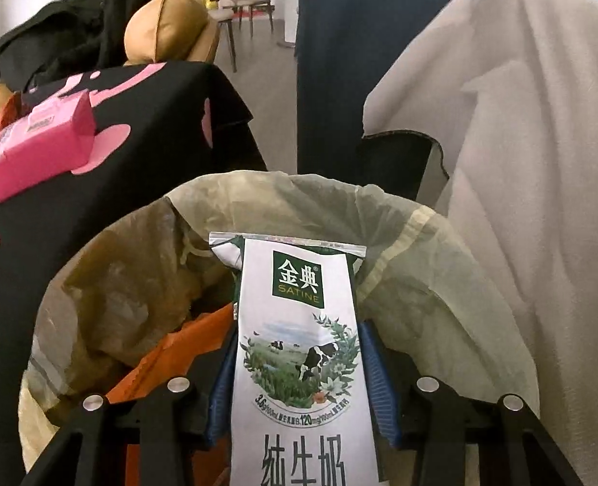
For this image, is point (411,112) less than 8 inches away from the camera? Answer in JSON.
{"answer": false}

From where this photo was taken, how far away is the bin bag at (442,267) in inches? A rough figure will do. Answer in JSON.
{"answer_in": 5}

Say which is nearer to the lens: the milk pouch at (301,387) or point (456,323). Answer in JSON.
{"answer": "milk pouch at (301,387)"}

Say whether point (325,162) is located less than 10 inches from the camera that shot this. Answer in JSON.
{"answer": false}

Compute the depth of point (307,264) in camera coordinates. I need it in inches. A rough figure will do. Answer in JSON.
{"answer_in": 5}

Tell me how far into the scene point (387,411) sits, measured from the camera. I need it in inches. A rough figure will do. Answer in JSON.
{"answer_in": 3}

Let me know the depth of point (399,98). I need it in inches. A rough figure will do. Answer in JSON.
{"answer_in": 11}

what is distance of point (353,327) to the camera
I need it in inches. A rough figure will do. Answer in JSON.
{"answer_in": 5}

